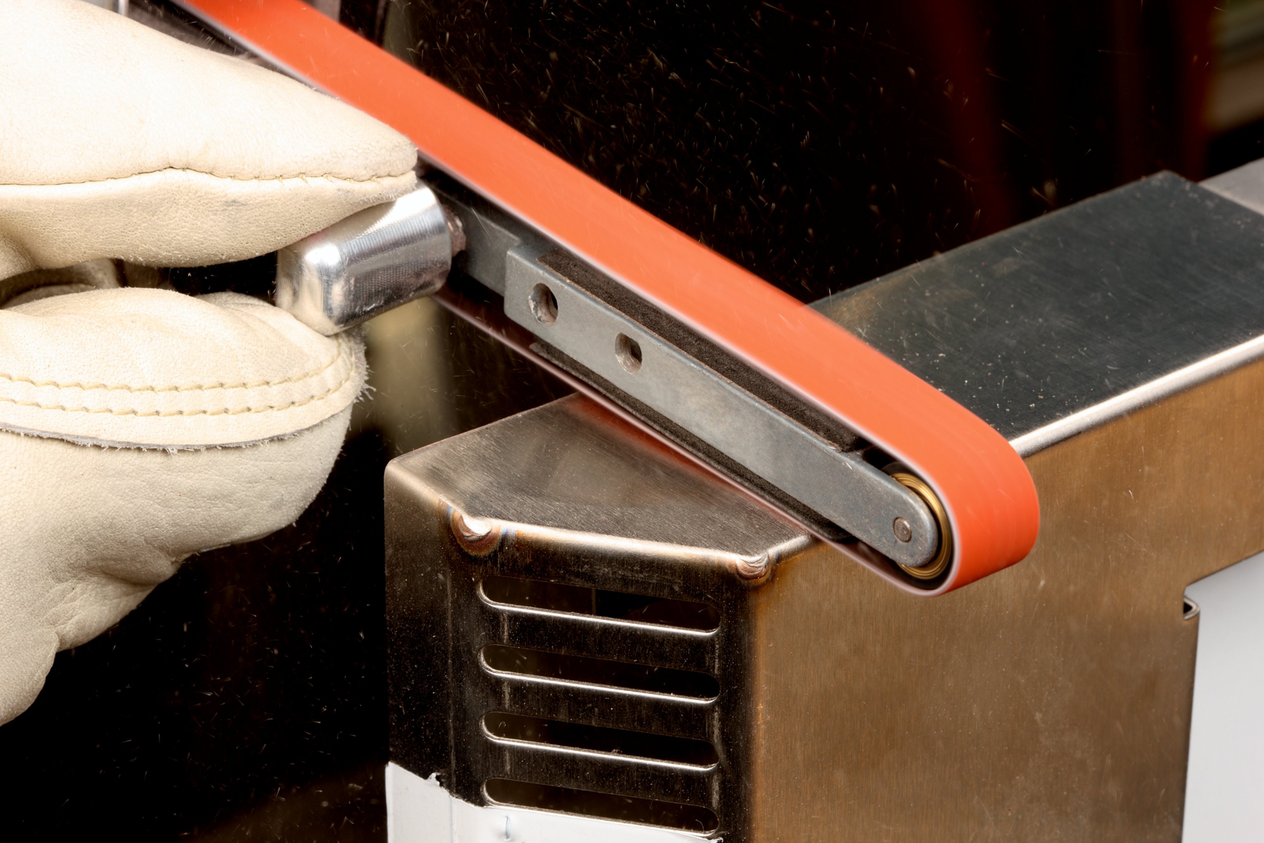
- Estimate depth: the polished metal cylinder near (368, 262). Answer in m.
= 0.439
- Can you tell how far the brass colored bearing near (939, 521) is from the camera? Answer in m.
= 0.394
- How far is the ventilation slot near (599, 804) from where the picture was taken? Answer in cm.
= 50.1
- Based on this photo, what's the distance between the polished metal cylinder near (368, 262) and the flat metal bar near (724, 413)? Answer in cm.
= 8.2
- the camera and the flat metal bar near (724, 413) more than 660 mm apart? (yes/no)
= No.
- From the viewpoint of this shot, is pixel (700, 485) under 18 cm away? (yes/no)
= No.
